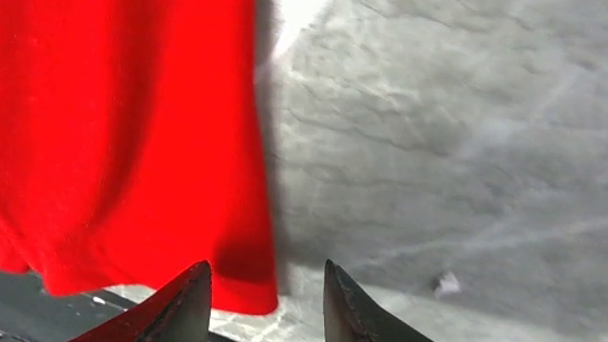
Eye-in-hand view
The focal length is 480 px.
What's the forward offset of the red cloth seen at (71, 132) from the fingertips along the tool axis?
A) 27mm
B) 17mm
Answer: A
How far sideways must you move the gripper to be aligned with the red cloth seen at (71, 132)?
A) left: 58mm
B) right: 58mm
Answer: A
